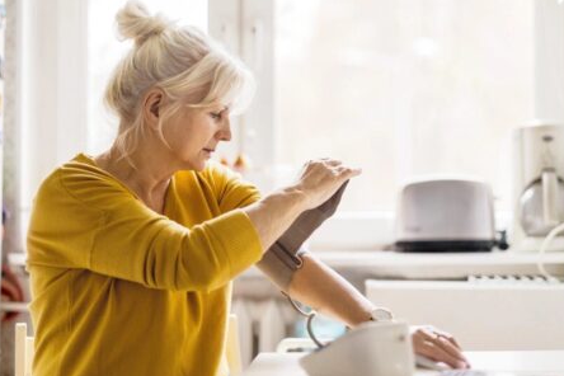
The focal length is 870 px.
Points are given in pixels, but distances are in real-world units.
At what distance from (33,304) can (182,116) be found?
386mm

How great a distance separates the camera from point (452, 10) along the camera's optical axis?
258 cm

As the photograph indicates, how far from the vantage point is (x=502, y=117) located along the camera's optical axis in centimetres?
257

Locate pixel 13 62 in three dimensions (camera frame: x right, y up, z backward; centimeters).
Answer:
(-78, 36, -255)

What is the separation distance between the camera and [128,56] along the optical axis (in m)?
1.45

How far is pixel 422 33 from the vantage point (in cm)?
259

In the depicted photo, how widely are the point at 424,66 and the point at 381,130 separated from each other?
0.75ft

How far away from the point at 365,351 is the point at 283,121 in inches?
63.8

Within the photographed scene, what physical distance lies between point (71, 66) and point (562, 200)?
4.82ft

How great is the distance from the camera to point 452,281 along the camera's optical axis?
7.39 feet

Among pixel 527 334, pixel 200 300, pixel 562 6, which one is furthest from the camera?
pixel 562 6

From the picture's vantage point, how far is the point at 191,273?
1.23 m

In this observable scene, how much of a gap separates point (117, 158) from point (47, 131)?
50.1 inches

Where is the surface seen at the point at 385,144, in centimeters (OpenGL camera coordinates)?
(31, 13, -260)

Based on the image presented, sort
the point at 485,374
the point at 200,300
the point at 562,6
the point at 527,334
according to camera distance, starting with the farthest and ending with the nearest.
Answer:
1. the point at 562,6
2. the point at 527,334
3. the point at 200,300
4. the point at 485,374

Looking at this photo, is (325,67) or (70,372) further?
(325,67)

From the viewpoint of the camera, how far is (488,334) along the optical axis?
2.06 metres

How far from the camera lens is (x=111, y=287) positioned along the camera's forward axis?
4.37ft

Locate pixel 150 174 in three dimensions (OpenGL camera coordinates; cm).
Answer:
(-22, 2, -146)

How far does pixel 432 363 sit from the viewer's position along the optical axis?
1.23m

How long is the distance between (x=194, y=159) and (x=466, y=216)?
3.49ft

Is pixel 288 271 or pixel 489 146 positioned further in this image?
pixel 489 146
